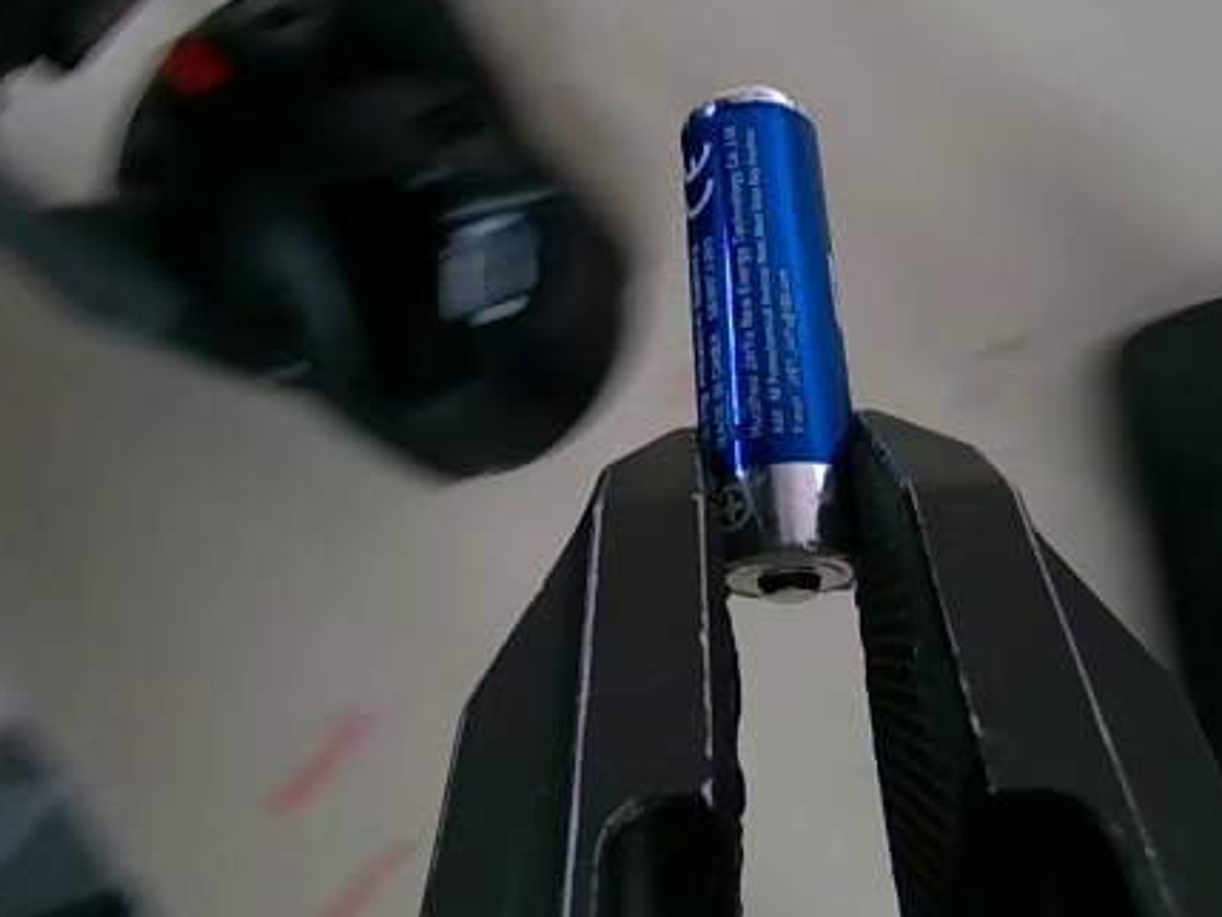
Question: At which pixel can you see a battery, and how far away, in meters?
Answer: column 753, row 326, 0.102 m

